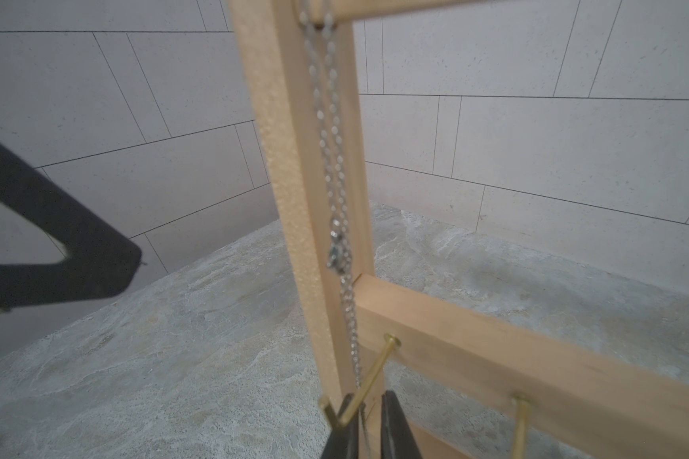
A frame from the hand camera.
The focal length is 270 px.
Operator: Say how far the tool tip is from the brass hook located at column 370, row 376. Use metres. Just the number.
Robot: 0.015
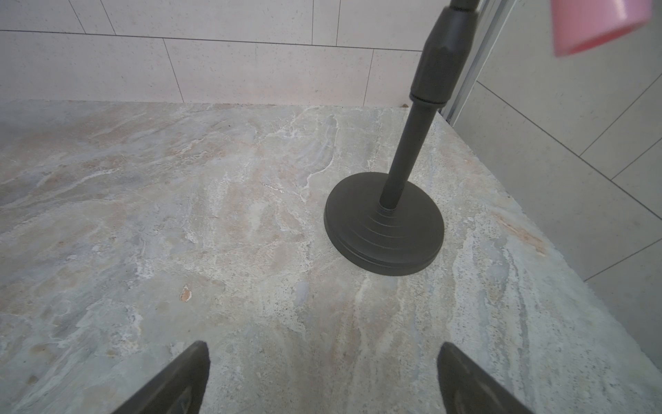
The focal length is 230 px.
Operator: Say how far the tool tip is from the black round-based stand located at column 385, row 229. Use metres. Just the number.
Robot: 0.138
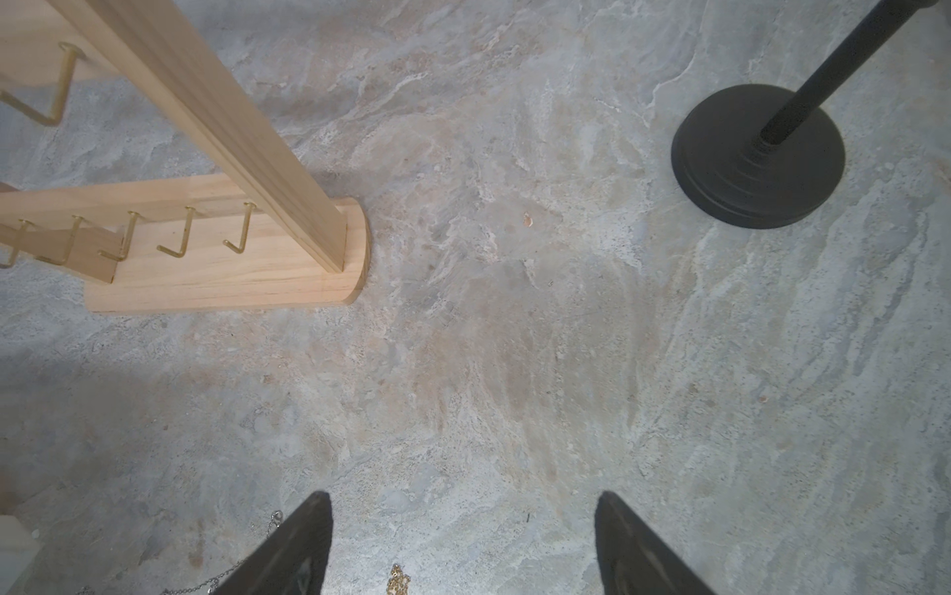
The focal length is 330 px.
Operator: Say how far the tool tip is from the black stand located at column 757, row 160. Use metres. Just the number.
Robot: 0.322
